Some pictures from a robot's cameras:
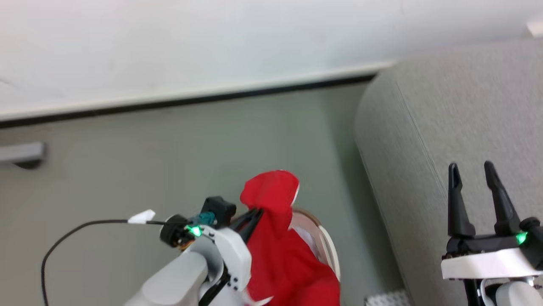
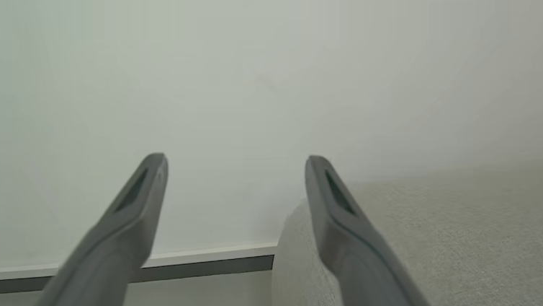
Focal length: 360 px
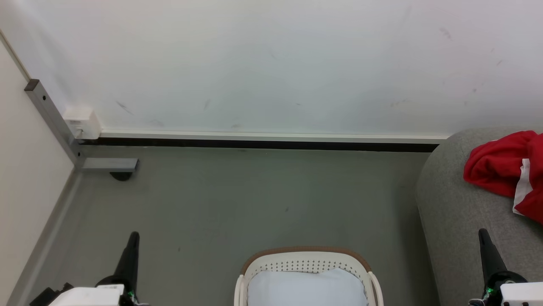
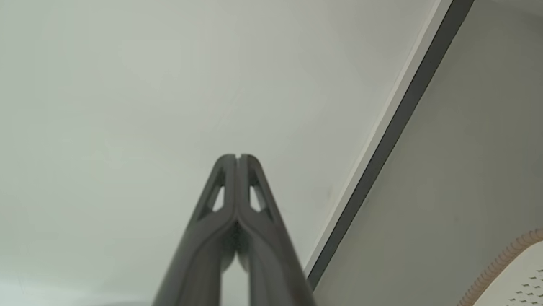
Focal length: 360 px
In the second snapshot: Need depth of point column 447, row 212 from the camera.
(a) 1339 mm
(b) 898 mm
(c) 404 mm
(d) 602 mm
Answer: c
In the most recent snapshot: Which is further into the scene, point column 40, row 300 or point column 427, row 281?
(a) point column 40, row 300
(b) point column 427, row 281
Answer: a
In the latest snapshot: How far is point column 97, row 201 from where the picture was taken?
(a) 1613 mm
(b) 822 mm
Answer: b
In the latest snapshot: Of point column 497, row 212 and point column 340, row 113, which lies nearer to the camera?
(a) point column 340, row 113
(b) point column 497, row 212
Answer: b
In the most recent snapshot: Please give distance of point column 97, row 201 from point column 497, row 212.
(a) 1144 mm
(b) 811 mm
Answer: b
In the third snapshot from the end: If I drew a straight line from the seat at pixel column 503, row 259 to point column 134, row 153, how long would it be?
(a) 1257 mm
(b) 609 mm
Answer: b
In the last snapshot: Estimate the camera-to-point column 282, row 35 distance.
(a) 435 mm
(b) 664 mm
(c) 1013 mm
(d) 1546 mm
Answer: b
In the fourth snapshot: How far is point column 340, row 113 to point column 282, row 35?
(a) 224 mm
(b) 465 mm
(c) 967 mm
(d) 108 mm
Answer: a
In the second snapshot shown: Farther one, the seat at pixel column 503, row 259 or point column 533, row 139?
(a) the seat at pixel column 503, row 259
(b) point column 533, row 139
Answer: b
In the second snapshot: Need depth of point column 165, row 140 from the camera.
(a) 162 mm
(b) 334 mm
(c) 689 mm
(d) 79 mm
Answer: c
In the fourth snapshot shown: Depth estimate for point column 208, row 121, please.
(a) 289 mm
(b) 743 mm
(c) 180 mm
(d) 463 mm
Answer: b
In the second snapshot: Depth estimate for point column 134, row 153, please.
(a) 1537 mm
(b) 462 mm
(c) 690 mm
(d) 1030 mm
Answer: c
